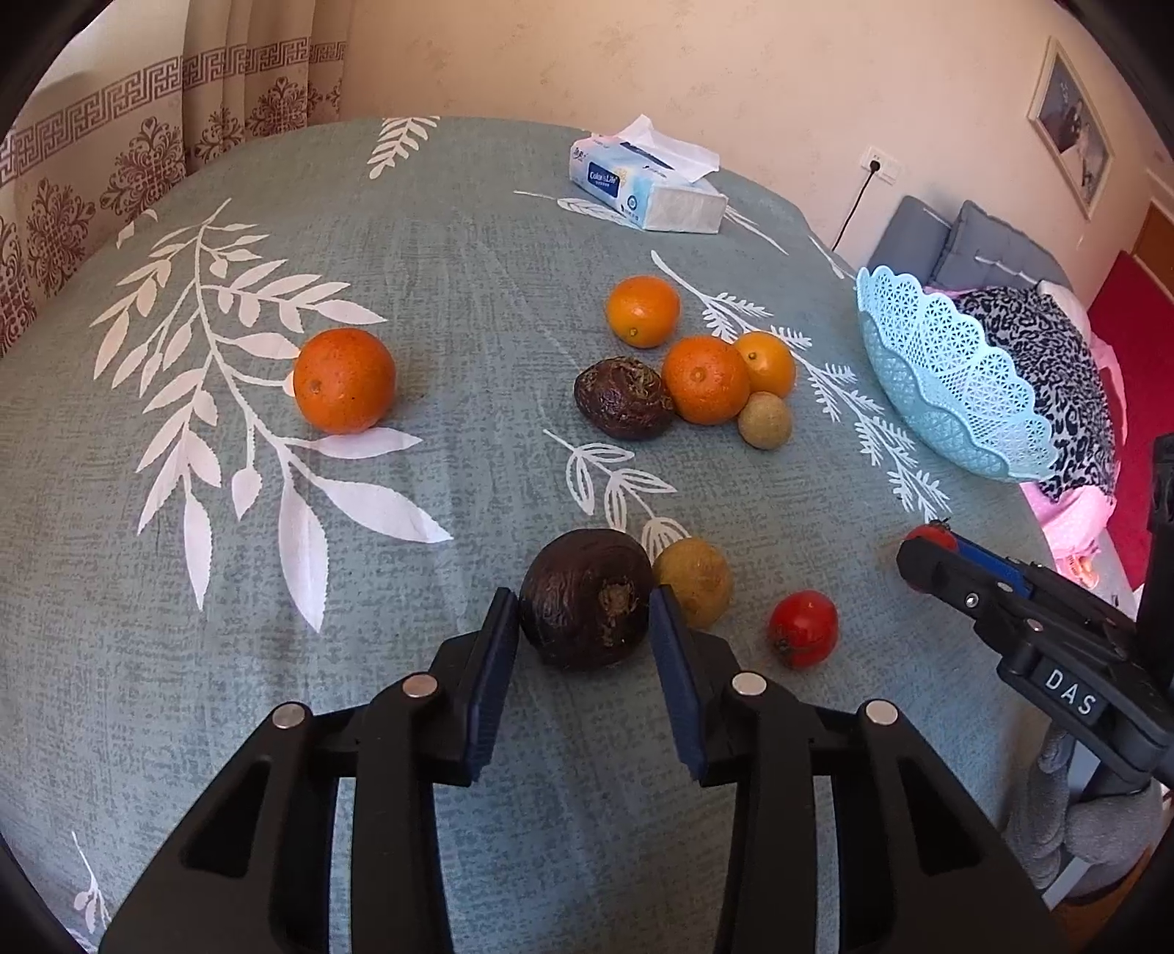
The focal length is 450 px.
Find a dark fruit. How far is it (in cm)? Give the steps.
Location: (588, 598)
Endpoints: (587, 528), (587, 671)
Size in pixels = 671 − 528 = 143 px
Actual size ≈ 3.9 cm
Depth = focal length × actual size ÷ size in pixels = 450 × 3.9 ÷ 143 = 12.3 cm
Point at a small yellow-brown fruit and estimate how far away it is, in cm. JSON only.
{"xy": [694, 582], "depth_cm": 13.0}
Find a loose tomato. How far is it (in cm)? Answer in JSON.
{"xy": [804, 630], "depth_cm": 12.8}
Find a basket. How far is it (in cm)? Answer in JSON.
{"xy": [947, 389], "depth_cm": 29.5}
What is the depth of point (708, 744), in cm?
6.6
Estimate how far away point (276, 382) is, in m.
0.16
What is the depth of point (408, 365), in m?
0.18
